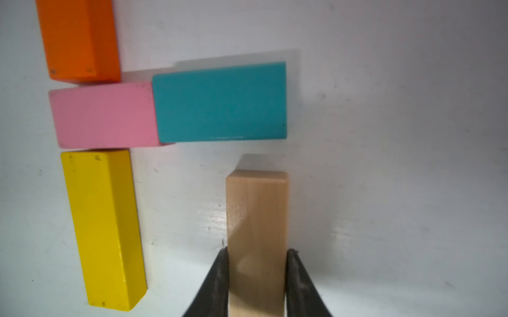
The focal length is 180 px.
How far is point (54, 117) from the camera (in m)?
0.09
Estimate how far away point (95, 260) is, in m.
0.10
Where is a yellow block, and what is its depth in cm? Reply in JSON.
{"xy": [98, 172], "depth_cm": 9.3}
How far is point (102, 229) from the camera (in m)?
0.10
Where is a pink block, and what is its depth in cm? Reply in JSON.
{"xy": [103, 116], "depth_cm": 8.5}
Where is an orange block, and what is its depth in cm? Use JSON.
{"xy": [76, 23], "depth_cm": 8.0}
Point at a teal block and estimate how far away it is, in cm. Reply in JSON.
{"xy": [221, 103], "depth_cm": 7.6}
